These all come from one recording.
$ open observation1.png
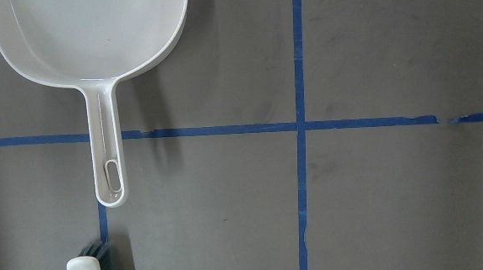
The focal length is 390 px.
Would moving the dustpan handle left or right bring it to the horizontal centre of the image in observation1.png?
right
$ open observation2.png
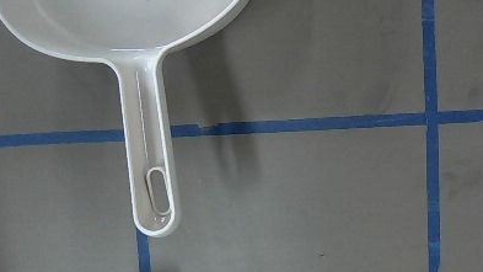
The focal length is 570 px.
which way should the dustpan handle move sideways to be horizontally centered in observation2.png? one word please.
right
